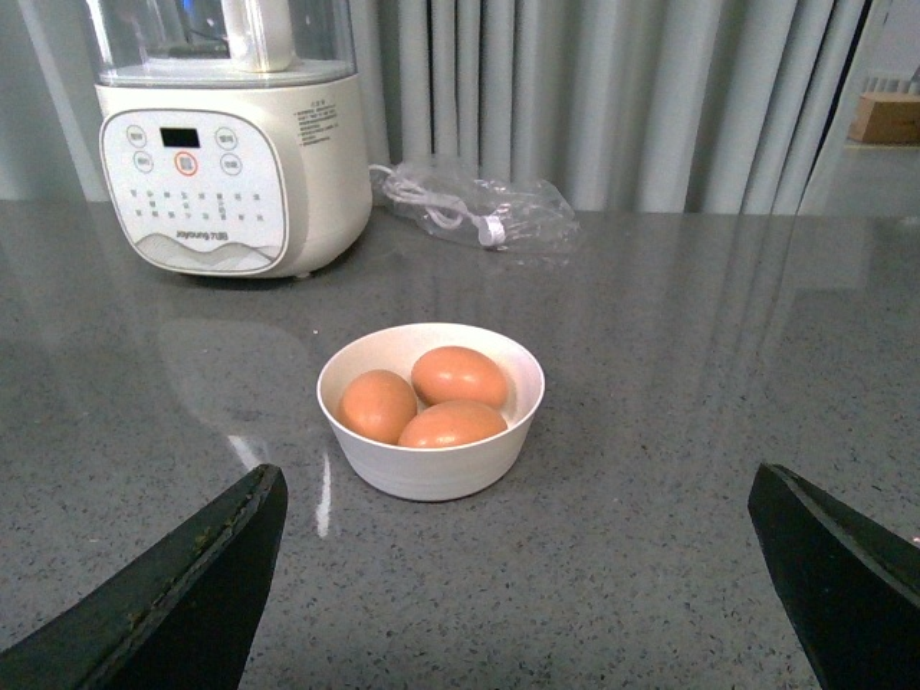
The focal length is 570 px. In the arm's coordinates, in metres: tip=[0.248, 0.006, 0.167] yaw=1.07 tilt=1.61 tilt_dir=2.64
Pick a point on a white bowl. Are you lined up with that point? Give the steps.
White bowl: at (431, 470)
Going straight down, the gripper lands: below the picture
Offset right in the picture ≈ -0.023 m
Offset up in the picture ≈ 0.130 m
Picture right, in the arm's axes = (cos(yaw), sin(yaw)) = (cos(1.07), sin(1.07)) = (0.480, 0.877)
Picture up, in the arm's axes = (-sin(yaw), cos(yaw)) = (-0.877, 0.480)
Move = offset right · picture right + offset up · picture up = -0.023 · (0.480, 0.877) + 0.130 · (-0.877, 0.480) = (-0.125, 0.042) m
Goal = tip + move = (0.248, 0.006) + (-0.125, 0.042) = (0.123, 0.048) m
Length of the move = √((-0.125)² + 0.042²) = 0.132 m
Lined up (within 0.02 m)? 0.132 ≥ 0.02, so no
